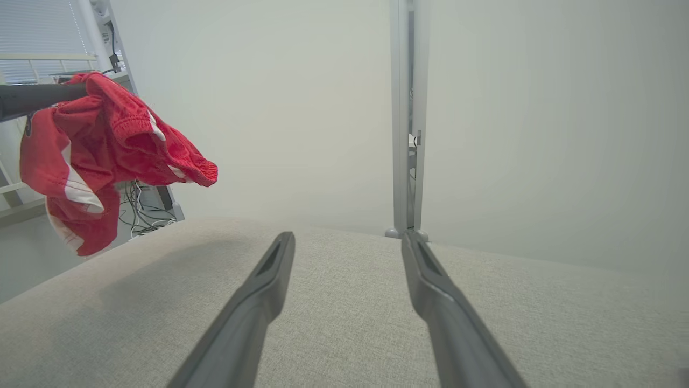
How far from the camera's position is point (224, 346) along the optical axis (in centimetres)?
5.9

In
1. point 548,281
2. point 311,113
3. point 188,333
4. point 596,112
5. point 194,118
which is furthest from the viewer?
point 194,118

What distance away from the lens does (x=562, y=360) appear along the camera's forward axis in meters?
0.211

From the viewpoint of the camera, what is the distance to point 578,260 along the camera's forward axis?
0.569 meters

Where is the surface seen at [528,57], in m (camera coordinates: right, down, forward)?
(0.347, -0.253, 0.484)

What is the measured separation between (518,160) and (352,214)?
1.415ft

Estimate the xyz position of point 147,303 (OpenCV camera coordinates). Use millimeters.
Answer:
(-242, 137, 321)

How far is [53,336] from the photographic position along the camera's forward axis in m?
0.284

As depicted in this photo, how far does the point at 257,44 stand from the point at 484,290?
2.485 feet

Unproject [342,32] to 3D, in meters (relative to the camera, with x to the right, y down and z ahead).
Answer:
(-0.001, -0.368, 0.604)

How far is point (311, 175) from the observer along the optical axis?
0.790 m

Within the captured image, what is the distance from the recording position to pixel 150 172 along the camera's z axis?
0.329 m

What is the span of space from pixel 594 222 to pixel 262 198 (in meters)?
0.884

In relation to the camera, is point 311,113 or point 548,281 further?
point 311,113

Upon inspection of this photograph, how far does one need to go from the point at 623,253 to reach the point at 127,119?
86.5 cm

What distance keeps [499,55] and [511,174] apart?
24.4cm

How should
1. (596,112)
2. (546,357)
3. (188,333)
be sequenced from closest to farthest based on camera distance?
1. (546,357)
2. (188,333)
3. (596,112)

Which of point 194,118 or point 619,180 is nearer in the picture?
point 619,180

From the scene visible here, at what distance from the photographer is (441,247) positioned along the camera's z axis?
412 mm

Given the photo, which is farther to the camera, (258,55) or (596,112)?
(258,55)

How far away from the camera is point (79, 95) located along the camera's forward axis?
0.272 meters

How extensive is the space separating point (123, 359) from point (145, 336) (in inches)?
1.07

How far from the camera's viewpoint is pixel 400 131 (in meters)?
0.637
